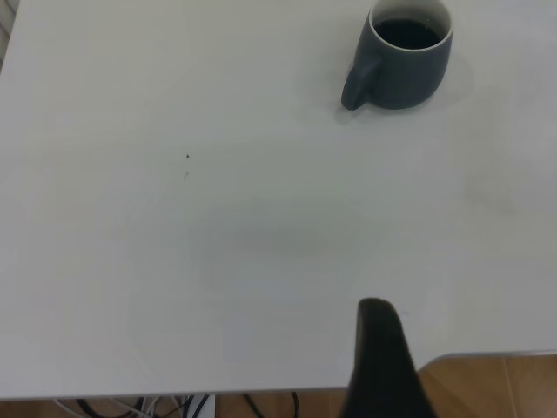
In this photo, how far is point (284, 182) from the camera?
53.1cm

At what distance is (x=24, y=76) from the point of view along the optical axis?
23.49 inches

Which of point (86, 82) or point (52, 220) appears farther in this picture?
point (86, 82)

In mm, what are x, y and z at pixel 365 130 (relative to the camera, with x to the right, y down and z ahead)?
(84, -89, 555)

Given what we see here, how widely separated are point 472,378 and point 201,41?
1039mm

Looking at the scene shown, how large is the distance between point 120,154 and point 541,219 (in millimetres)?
417

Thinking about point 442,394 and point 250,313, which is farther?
point 442,394

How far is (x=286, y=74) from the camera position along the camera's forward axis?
1.935 feet

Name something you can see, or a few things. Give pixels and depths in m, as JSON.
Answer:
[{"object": "grey cup", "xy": [407, 52], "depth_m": 0.485}]

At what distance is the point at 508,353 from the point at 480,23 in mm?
375

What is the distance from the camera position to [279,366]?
1.486ft

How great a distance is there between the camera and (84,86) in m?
0.588

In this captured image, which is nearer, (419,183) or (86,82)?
(419,183)

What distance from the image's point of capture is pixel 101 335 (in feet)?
1.534

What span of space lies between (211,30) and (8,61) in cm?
23.0

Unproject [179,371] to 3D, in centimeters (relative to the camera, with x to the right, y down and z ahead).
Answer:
(-8.8, 13.2, 45.3)

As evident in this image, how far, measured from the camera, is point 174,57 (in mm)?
604

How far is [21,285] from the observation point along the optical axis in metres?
0.490
